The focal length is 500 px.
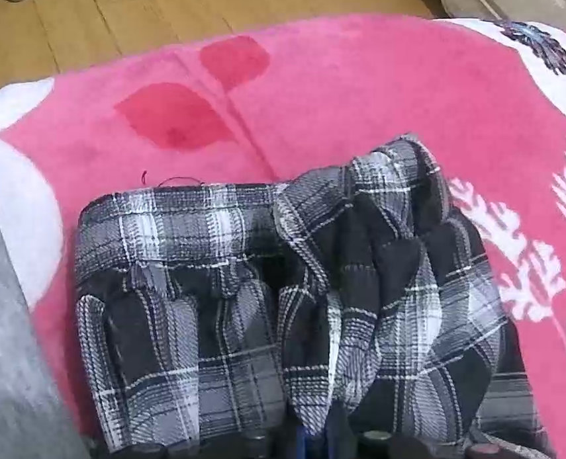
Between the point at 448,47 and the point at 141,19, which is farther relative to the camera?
the point at 141,19

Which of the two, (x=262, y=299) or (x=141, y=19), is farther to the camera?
(x=141, y=19)

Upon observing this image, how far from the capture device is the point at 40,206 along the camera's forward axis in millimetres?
186

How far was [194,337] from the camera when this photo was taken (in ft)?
0.529

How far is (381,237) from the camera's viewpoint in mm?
163

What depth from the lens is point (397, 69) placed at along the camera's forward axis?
1.046 feet

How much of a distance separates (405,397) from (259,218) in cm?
8.7

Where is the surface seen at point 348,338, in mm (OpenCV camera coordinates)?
(20, 33, 147)

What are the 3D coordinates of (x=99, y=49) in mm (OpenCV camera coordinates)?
(-345, -349, 852)

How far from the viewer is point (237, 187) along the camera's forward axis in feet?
0.639

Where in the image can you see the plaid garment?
(294, 301)

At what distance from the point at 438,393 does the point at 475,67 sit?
0.301m

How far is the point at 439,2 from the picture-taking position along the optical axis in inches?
51.02

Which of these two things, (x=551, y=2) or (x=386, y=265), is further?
(x=551, y=2)

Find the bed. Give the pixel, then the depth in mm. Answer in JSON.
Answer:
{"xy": [374, 69], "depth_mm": 308}

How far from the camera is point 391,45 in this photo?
1.085ft

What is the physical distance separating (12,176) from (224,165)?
9.7 cm

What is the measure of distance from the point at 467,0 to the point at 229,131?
121.8cm

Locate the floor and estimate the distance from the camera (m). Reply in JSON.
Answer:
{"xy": [96, 16], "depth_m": 0.887}

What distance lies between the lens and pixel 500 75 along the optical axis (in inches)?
14.81
